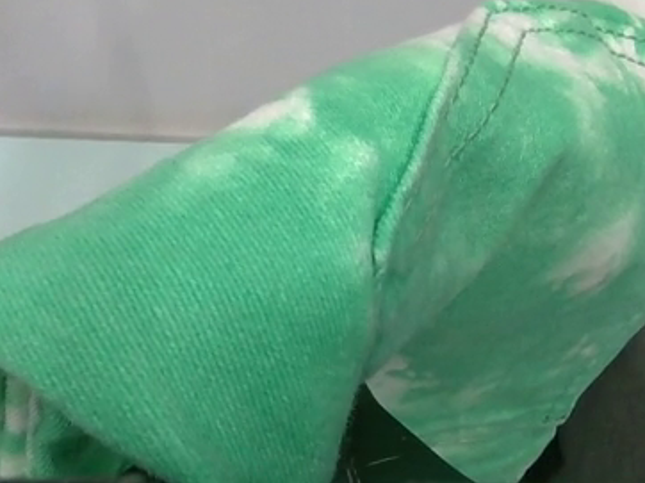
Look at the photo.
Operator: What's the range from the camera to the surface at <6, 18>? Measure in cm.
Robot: Estimated at 78.5 centimeters.
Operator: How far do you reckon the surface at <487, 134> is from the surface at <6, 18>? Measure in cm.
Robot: 80.3 centimeters
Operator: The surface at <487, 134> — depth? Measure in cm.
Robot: That's 11.9 centimeters.
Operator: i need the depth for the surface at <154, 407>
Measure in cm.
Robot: Looks like 7.1 centimeters.
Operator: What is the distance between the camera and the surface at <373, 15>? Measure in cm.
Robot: I'd estimate 74.7 centimeters.
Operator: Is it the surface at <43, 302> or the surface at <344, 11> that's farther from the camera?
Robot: Farther: the surface at <344, 11>
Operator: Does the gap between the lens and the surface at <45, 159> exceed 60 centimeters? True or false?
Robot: True.
